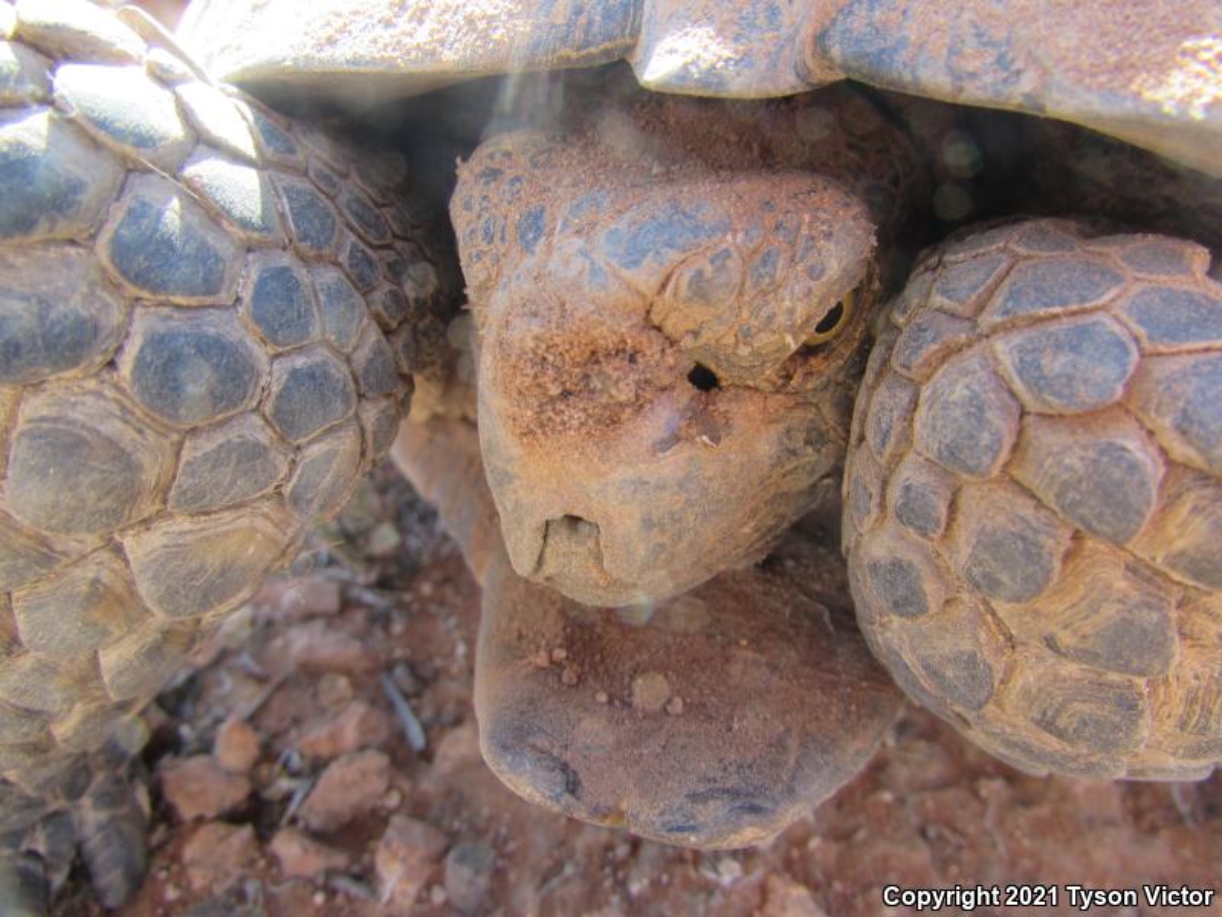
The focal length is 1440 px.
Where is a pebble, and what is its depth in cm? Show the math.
Position in the image: (329, 650)
Edge pixels: (287, 641), (379, 662)
Apparent size = √((379 − 287)² + (662 − 641)²) = 94 px
True size ≈ 1.3 cm
Distance = focal length × true size / apparent size = 1440 × 1.3 / 94 = 19.9 cm
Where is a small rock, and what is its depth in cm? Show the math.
Position in the image: (345, 732)
Edge pixels: (298, 748), (388, 717)
Apparent size = √((388 − 298)² + (748 − 717)²) = 95 px
True size ≈ 1.3 cm
Distance = focal length × true size / apparent size = 1440 × 1.3 / 95 = 19.7 cm
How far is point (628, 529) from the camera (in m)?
0.135
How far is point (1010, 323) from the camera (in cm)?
12.8
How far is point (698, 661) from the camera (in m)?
0.162
